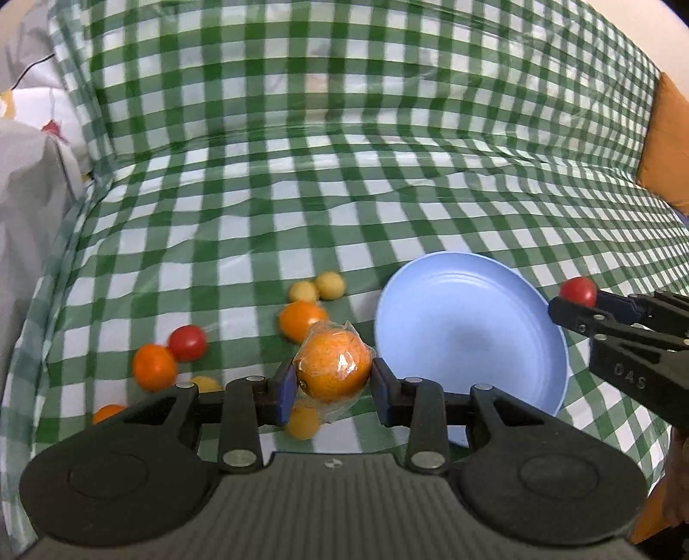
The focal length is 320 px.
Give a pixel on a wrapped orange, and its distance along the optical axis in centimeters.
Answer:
(334, 365), 13.7 centimeters

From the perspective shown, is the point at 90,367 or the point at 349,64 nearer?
the point at 90,367

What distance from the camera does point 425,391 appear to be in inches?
3.66

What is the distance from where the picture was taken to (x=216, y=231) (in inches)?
12.84

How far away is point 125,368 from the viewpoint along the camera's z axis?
226mm

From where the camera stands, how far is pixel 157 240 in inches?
12.22

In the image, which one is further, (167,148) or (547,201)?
(547,201)

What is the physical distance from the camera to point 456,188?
16.48 inches

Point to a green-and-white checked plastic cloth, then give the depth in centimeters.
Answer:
(344, 194), 38.9 centimeters

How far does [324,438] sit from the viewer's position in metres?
0.221

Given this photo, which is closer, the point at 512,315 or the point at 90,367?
the point at 90,367

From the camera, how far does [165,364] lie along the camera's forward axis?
0.214 meters

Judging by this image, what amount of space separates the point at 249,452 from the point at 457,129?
1.995ft

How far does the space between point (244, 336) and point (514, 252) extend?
1.089 ft

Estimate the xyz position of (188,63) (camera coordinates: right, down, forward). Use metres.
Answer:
(-0.205, -0.313, 0.331)

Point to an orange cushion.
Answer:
(667, 146)

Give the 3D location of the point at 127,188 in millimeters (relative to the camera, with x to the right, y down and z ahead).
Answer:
(-292, -139, 365)

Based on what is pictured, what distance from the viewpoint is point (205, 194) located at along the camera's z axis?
36.5 cm

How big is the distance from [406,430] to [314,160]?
0.355m

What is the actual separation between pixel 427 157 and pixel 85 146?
1.666 ft
